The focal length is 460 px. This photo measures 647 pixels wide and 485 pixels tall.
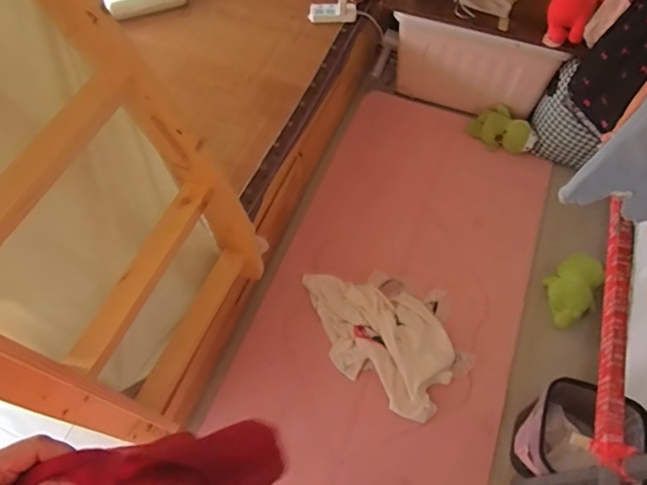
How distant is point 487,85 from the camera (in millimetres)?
1687

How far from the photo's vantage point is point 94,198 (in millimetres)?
846

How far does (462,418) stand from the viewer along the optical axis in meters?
1.275

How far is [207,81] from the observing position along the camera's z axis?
1.439 meters

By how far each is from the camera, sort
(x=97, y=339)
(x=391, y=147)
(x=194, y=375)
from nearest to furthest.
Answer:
(x=97, y=339) → (x=194, y=375) → (x=391, y=147)

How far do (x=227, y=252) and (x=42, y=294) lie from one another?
0.419 m

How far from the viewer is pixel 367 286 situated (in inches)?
57.51

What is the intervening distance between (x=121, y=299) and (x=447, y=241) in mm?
1104

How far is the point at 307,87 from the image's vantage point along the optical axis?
4.862ft

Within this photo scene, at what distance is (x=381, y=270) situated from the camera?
4.988ft

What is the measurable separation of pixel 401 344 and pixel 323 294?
0.288m

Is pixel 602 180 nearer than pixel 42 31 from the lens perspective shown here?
No

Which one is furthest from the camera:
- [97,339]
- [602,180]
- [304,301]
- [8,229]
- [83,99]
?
[304,301]

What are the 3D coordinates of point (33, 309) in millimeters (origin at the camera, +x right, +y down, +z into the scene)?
(-516, 119, 821)

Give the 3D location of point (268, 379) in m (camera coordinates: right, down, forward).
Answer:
(-0.162, 0.401, 1.353)

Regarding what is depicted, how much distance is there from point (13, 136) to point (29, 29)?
0.528 ft

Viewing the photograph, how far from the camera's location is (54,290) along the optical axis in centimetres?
84.0

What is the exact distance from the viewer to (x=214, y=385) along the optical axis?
1347 mm

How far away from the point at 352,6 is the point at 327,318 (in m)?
1.071

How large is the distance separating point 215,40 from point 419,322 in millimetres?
1169

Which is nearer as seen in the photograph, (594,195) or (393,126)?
(594,195)

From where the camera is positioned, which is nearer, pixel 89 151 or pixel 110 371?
pixel 89 151

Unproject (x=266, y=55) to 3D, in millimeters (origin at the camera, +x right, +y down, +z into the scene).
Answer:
(-195, -635, 1569)
